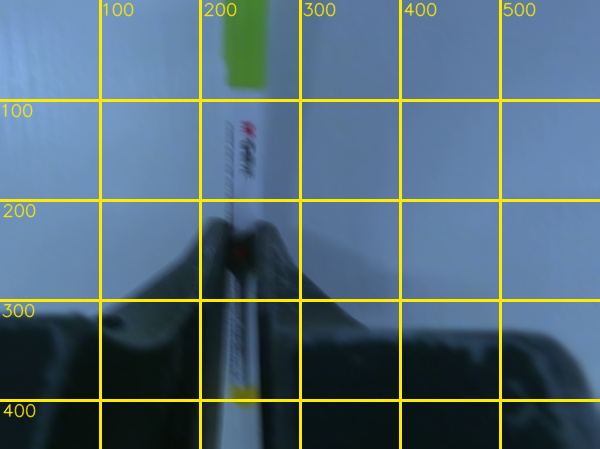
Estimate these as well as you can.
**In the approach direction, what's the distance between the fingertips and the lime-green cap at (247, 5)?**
4.2 cm more.

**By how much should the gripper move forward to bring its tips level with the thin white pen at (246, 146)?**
1.9 cm forward.

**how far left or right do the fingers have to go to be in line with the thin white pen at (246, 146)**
Estimate: 0.7 cm to the left.

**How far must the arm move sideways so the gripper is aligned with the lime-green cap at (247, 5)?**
Roughly 0.7 cm to the left.

